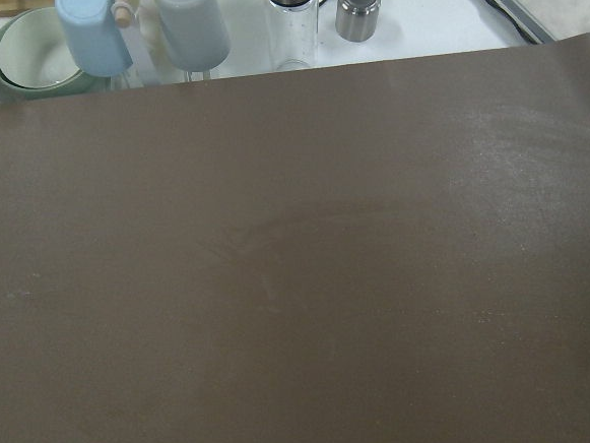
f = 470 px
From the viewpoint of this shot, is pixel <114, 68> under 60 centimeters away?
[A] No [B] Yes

[B]

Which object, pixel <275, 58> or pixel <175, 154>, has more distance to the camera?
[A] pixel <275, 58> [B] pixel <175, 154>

[A]

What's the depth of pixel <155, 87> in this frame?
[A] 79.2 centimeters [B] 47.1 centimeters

[B]

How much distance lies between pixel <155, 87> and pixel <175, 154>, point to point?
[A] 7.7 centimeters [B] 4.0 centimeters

[A]

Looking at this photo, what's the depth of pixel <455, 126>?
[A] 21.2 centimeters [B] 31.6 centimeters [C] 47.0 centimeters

[C]

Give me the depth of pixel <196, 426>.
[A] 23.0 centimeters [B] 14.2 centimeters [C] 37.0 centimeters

[C]

